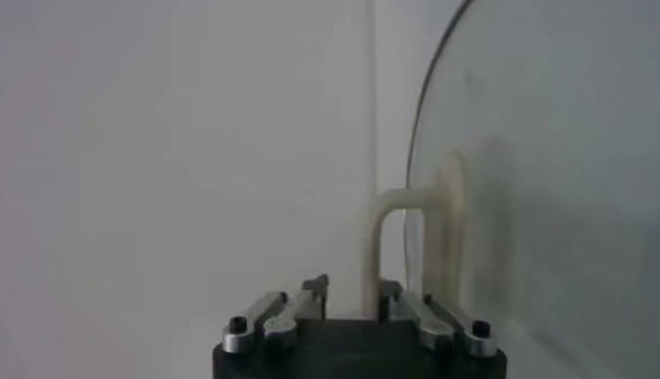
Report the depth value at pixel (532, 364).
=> ~6.1 inches
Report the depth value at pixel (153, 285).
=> ~18.7 inches
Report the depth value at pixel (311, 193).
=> ~18.5 inches
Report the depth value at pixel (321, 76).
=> ~17.4 inches
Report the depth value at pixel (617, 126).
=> ~4.2 inches
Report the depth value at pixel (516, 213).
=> ~6.3 inches
